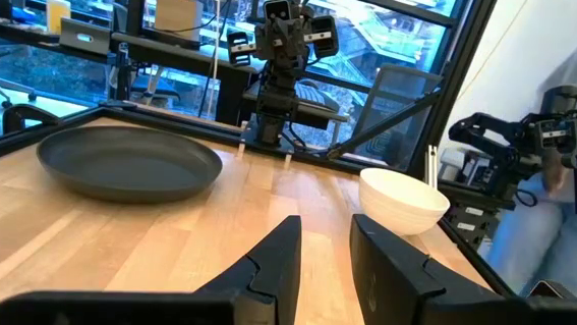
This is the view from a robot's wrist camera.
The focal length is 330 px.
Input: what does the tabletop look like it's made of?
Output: light-coloured wood
Input: Length of the straight line joining the spot at [494, 83] and the plate at [126, 164], in mm?
Output: In the real scene, the spot at [494, 83] and the plate at [126, 164] are separated by 3437 mm, point to point.
Input: Depth reading at the spot at [194, 241], in mm?
Output: From where the picture was taken, the spot at [194, 241] is about 388 mm away.
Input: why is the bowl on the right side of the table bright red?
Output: it isn't red, the bowl is a creamy white.
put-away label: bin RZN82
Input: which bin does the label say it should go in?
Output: bin RZN82
Input: What's the depth of the plate at [126, 164] in this frame, in mm?
Output: Seen from the camera, the plate at [126, 164] lies at a depth of 534 mm.
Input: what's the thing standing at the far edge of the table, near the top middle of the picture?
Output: it's a black robot arm.
